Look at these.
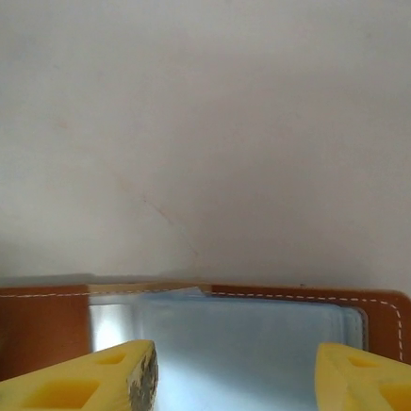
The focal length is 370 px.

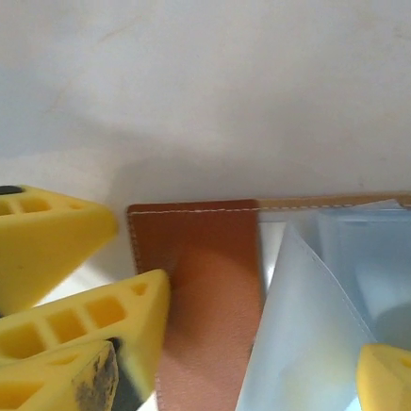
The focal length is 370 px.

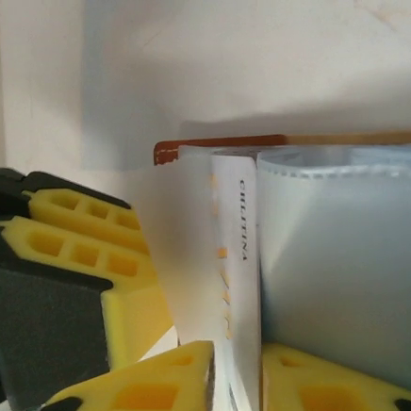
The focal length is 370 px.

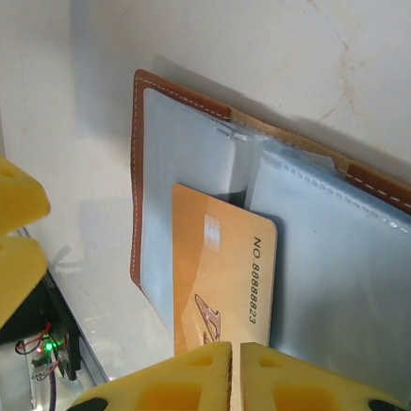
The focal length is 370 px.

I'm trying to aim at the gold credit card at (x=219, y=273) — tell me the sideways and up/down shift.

Left by 0.5 cm, up by 0.9 cm.

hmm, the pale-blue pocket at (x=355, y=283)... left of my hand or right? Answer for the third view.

Right.

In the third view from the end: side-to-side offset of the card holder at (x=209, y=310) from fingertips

Left by 0.9 cm.

